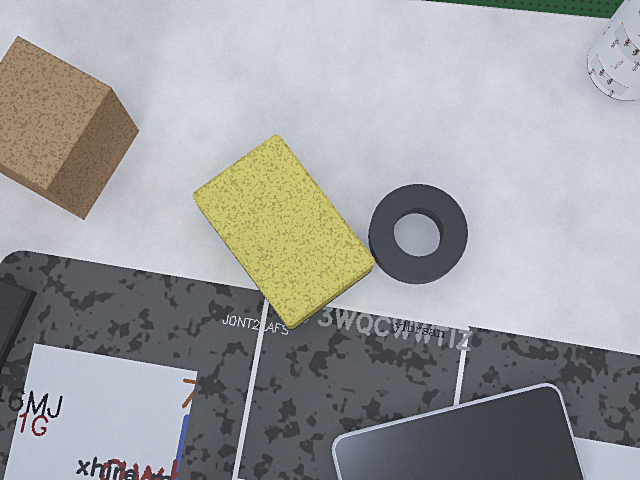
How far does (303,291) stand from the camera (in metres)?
0.576

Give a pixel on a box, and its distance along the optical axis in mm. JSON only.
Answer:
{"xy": [59, 128], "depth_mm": 539}

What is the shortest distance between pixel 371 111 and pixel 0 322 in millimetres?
279

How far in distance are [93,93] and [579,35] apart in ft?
1.088

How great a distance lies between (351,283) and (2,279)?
224 millimetres

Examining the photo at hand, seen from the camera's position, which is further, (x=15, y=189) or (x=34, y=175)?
(x=15, y=189)

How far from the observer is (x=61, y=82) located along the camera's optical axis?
544 mm

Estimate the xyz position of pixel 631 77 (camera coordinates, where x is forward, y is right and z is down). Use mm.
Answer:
(593, 198, -103)

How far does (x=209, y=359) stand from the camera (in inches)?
23.78

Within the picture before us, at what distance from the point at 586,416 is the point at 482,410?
0.069 metres

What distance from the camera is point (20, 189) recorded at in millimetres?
624

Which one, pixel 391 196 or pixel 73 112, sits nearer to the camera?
pixel 73 112

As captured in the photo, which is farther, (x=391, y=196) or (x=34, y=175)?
(x=391, y=196)

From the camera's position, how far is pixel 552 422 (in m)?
0.589

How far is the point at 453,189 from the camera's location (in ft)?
2.049

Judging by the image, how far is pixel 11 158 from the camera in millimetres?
536

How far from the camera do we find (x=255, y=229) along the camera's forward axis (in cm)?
58.3

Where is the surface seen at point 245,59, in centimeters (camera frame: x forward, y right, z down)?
(64.1, -5.1, -12.4)
